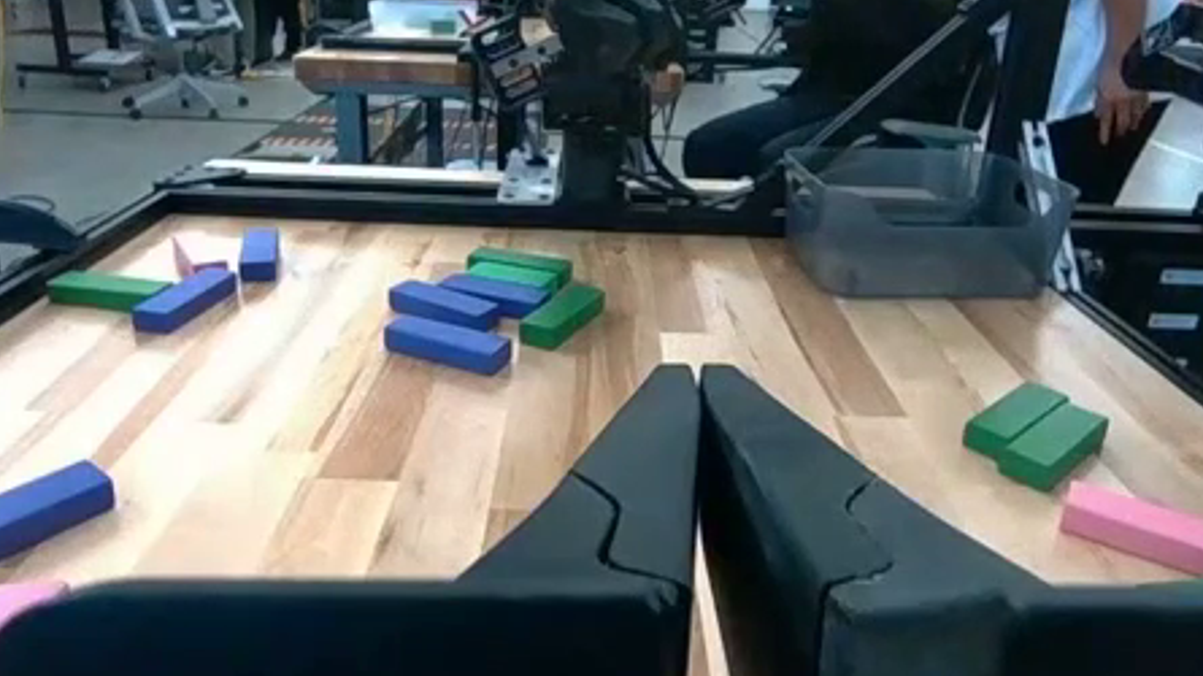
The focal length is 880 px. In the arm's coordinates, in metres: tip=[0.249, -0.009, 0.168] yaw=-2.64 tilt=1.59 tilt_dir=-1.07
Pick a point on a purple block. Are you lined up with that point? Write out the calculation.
Purple block: pixel (6, 523)
Spot straight below the gripper: below the image
Error right in the image ~ -0.250 m
Error up in the image ~ 0.194 m
Image right, in the arm's axes = (cos(yaw), sin(yaw)) = (cos(-2.64), sin(-2.64)) = (-0.877, -0.481)
Image up, in the arm's axes = (-sin(yaw), cos(yaw)) = (0.481, -0.877)
Move = error right * image right + error up * image up = -0.250 * (-0.877, -0.481) + 0.194 * (0.481, -0.877) = (0.313, -0.050) m
Target = tip + move = (0.249, -0.009) + (0.313, -0.050) = (0.562, -0.059) m
Distance to move = sqrt(0.313**2 + (-0.050)**2) = 0.317 m
Lined up (within 0.02 m)? 0.317 >= 0.02, so no
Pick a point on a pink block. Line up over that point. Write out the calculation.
Pink block: pixel (1117, 520)
Spot straight below the gripper: below the image
Error right in the image ~ 0.215 m
Error up in the image ~ 0.229 m
Image right, in the arm's axes = (cos(yaw), sin(yaw)) = (cos(-2.64), sin(-2.64)) = (-0.877, -0.481)
Image up, in the arm's axes = (-sin(yaw), cos(yaw)) = (0.481, -0.877)
Move = error right * image right + error up * image up = 0.215 * (-0.877, -0.481) + 0.229 * (0.481, -0.877) = (-0.078, -0.304) m
Target = tip + move = (0.249, -0.009) + (-0.078, -0.304) = (0.171, -0.313) m
Distance to move = sqrt((-0.078)**2 + (-0.304)**2) = 0.314 m
Lined up already (within 0.02 m)? 0.314 >= 0.02, so no
